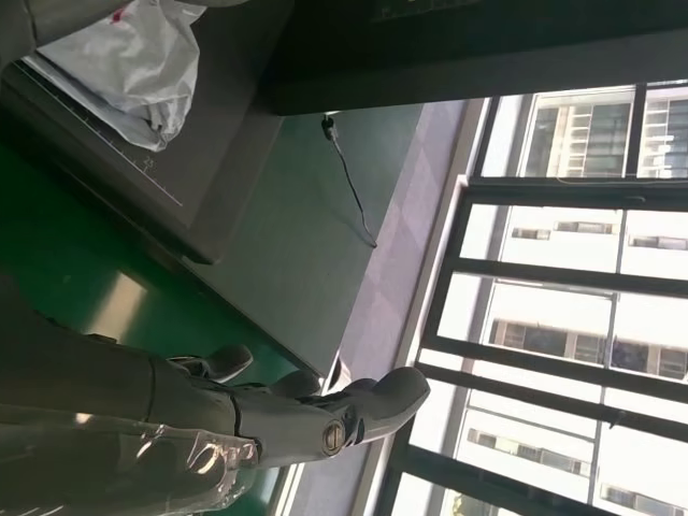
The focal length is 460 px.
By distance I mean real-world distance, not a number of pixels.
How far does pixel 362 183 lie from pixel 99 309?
1.338ft

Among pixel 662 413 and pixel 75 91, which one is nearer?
pixel 75 91

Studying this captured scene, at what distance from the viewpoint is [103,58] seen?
9.97 inches

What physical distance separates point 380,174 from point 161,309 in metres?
0.41

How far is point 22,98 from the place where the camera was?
0.24m

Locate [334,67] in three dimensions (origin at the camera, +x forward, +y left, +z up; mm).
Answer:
(369, 8, 151)

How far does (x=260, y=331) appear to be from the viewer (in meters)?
0.52

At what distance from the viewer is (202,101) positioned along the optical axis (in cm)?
34.9

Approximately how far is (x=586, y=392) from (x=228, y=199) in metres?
3.20

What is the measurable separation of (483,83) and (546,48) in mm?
46

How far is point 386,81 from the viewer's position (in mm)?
350

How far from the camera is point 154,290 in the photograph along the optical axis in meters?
0.42

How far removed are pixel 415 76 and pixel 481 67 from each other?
0.150 feet

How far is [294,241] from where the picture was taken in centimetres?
54.2

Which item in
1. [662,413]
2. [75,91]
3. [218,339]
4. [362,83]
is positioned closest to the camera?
[75,91]

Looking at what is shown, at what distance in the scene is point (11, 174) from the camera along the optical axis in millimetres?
305

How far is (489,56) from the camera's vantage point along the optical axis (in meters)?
0.31

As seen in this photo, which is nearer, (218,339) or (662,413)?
(218,339)

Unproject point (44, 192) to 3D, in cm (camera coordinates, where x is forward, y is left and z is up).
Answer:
(32.7, 22.5, 4.9)

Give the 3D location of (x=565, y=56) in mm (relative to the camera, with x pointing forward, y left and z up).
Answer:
(290, -132, 121)

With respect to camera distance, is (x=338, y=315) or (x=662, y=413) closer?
(x=338, y=315)

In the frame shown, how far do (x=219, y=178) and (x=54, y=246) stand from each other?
13.9 cm

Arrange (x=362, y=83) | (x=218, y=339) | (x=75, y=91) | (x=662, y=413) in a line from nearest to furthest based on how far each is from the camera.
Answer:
(x=75, y=91) < (x=362, y=83) < (x=218, y=339) < (x=662, y=413)
